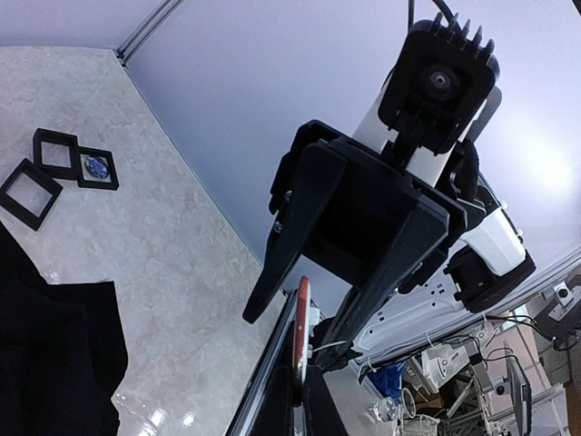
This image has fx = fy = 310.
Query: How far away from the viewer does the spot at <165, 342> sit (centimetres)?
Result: 38.4
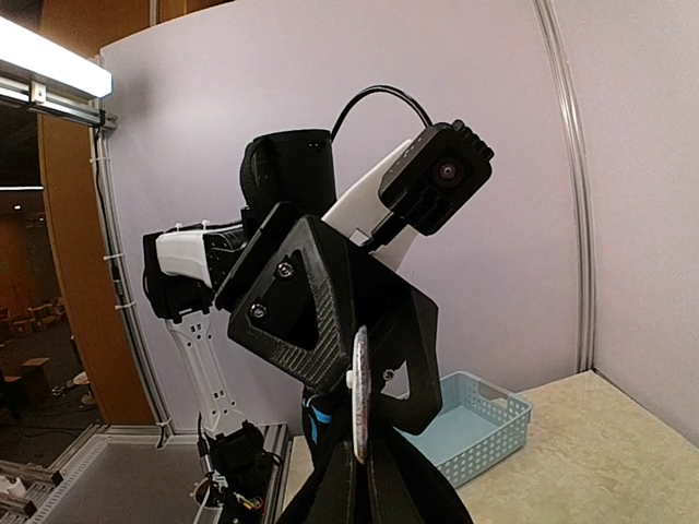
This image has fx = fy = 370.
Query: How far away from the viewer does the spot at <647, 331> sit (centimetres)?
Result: 56.0
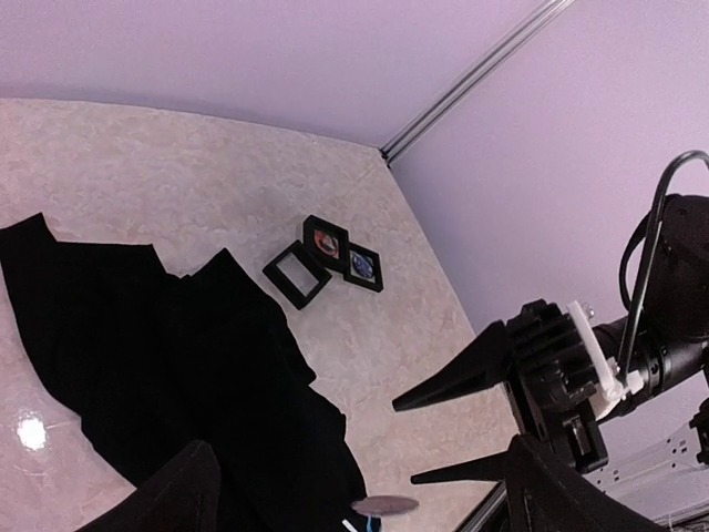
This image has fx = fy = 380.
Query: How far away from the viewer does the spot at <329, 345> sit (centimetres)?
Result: 48.5
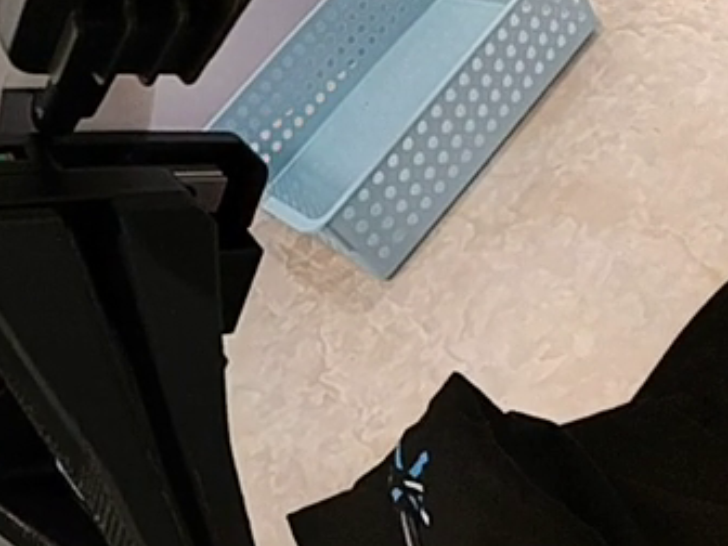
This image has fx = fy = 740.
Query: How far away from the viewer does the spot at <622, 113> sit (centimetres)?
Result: 48.4
